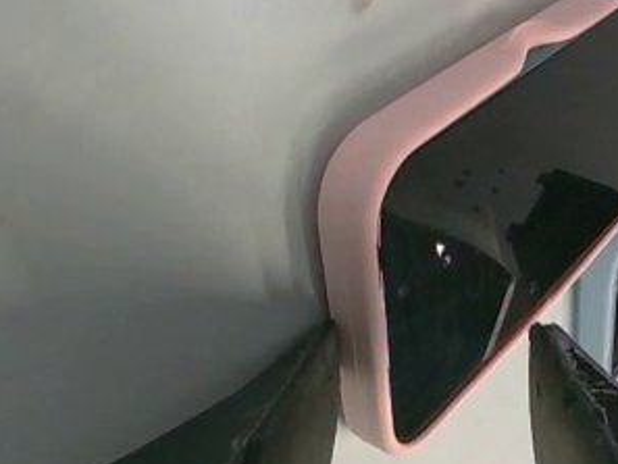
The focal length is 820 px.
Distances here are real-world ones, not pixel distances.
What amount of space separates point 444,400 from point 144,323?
0.078 m

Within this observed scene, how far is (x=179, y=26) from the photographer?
0.359 feet

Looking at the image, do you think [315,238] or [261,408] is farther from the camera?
[315,238]

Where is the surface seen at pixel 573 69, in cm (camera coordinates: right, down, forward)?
(5.7, -3.5, 17.1)

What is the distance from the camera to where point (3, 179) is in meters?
0.099

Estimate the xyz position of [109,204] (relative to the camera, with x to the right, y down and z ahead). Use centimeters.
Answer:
(-2.5, -0.4, 11.1)

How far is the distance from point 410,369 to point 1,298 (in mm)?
81

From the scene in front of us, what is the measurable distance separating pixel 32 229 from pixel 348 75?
0.191 ft

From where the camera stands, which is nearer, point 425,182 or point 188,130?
point 188,130

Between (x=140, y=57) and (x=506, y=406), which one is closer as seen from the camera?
(x=140, y=57)

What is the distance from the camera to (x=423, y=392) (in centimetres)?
16.6

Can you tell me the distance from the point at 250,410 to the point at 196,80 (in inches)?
1.77

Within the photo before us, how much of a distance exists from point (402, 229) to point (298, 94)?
0.099ft

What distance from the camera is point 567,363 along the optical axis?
0.114 m

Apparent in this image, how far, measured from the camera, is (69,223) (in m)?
0.107

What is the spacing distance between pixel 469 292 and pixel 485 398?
69 mm

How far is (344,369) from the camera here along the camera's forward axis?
0.158 m

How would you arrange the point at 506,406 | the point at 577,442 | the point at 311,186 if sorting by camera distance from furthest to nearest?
the point at 506,406 → the point at 311,186 → the point at 577,442

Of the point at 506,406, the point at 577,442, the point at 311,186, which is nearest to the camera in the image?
the point at 577,442

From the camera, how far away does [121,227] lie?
0.372ft

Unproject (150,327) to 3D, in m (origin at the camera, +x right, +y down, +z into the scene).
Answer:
(-0.023, 0.014, 0.123)

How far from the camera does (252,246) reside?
0.134 metres

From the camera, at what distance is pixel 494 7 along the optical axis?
0.536ft
